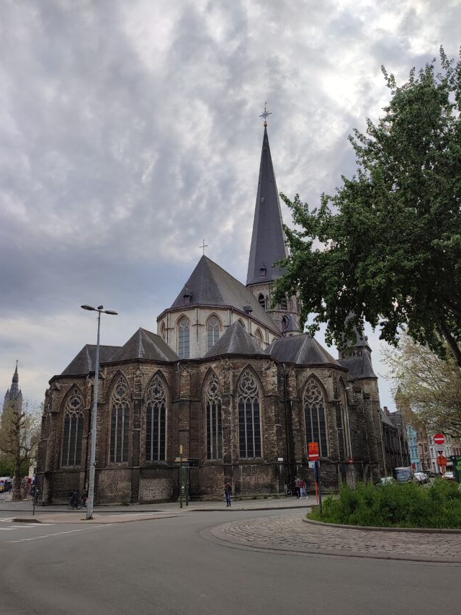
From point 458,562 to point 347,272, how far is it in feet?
32.3

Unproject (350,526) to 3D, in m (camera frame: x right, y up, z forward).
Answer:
(3.28, -5.97, 13.87)

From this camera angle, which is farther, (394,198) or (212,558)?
(394,198)

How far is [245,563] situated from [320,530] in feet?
16.6

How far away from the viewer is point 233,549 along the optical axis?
11.6m

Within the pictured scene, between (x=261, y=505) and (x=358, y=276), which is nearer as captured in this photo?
(x=358, y=276)

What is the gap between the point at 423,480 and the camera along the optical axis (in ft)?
147

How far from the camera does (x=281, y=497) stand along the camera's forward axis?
34.8 m

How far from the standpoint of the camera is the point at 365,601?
6.48 metres

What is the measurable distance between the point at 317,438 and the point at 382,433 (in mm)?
18290

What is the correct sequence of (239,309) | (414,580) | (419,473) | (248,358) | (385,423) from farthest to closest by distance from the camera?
1. (385,423)
2. (419,473)
3. (239,309)
4. (248,358)
5. (414,580)

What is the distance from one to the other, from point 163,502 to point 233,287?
22722mm

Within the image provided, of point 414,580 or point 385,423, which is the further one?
point 385,423

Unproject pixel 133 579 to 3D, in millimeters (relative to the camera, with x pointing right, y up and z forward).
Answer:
(-1626, -4569, 8594)

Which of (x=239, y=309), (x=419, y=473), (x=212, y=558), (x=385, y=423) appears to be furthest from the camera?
(x=385, y=423)

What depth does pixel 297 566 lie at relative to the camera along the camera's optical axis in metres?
9.07

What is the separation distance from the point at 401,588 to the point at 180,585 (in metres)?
3.28

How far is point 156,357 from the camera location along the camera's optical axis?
39198 millimetres

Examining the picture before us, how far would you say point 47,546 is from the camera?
45.6ft

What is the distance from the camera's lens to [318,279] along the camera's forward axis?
16.6 m

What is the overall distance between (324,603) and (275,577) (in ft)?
6.12

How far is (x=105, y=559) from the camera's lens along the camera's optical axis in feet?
35.7

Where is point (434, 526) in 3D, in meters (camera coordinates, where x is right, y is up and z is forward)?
(5.02, -5.37, 12.45)
